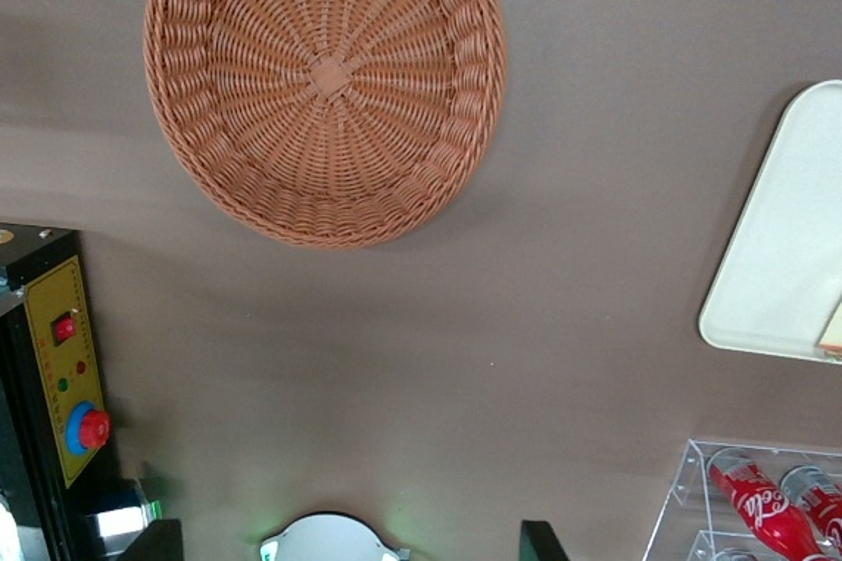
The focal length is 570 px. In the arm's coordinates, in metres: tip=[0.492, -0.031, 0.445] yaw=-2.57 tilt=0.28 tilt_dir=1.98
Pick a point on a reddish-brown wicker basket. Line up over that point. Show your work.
Reddish-brown wicker basket: at (330, 111)
Going straight down, the gripper lands at: (400, 216)
Offset right in the picture ≈ -0.064 m
Offset up in the picture ≈ 0.089 m
Picture right, in the arm's axes = (cos(yaw), sin(yaw)) = (cos(-2.57), sin(-2.57)) = (-0.841, -0.541)
Picture up, in the arm's axes = (-sin(yaw), cos(yaw)) = (0.541, -0.841)
Move = offset right × picture right + offset up × picture up = -0.064 × (-0.841, -0.541) + 0.089 × (0.541, -0.841) = (0.102, -0.040) m
New position = tip + move = (0.492, -0.031) + (0.102, -0.040) = (0.594, -0.071) m
Distance to move = √(0.102² + (-0.040)²) = 0.110 m
Lined up before moving (within 0.02 m)? 0.110 ≥ 0.02, so no
